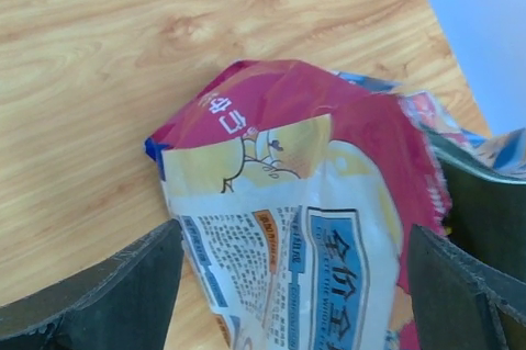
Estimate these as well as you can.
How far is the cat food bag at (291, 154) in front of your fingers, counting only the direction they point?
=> approx. 0.073 metres
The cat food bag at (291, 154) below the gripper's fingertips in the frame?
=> no
